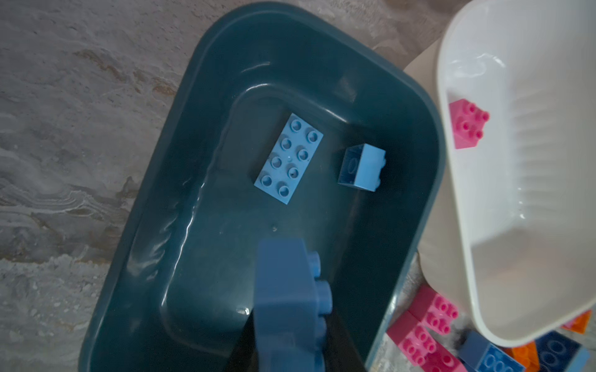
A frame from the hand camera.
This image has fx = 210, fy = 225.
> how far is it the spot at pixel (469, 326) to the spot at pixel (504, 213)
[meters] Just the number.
0.130
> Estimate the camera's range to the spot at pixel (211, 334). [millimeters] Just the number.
179
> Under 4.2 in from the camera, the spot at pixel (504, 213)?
no
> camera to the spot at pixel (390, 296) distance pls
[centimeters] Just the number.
13.8
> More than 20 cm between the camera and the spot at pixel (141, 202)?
no
